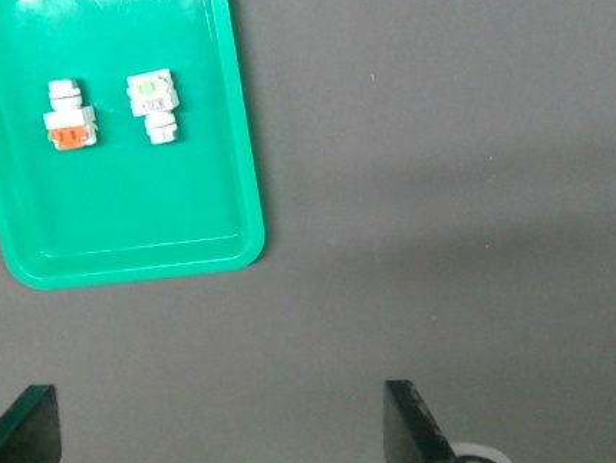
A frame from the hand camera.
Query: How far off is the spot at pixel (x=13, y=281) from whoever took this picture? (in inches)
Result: 22.4in from the camera.
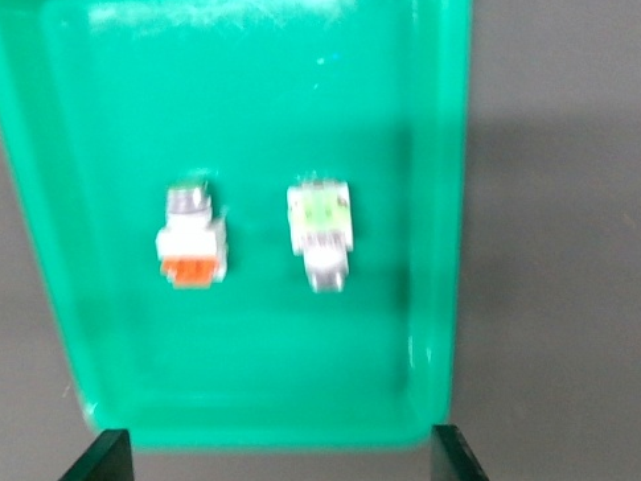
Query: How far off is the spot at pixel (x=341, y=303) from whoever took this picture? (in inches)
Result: 14.1in from the camera.
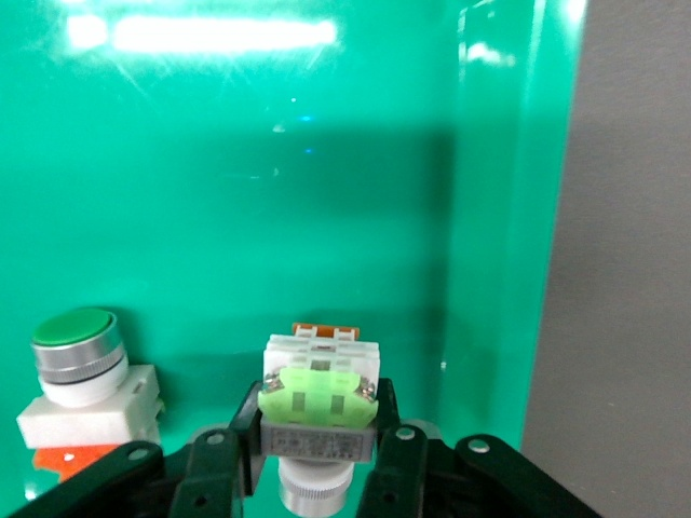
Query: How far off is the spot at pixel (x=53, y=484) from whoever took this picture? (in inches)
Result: 7.7in from the camera.
